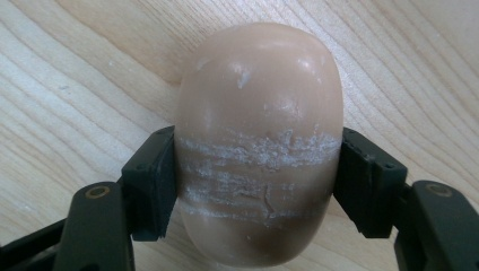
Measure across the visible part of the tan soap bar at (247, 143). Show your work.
Real size ≈ 4.7 cm
Edges: (175, 136), (338, 154)
Apparent size = √((338 − 175)² + (154 − 136)²) = 164 px
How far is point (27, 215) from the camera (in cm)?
11.7
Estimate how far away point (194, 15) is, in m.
0.091
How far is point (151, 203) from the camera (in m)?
0.061
